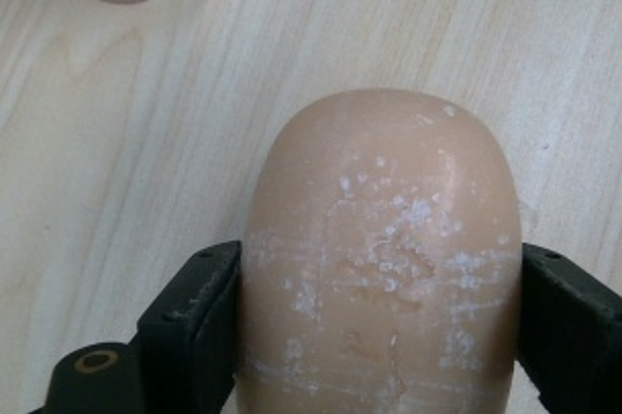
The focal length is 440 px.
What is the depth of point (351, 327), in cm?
7.4
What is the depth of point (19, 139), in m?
0.132
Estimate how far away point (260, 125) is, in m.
0.131
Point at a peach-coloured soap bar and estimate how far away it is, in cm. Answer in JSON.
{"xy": [380, 260], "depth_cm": 7.4}
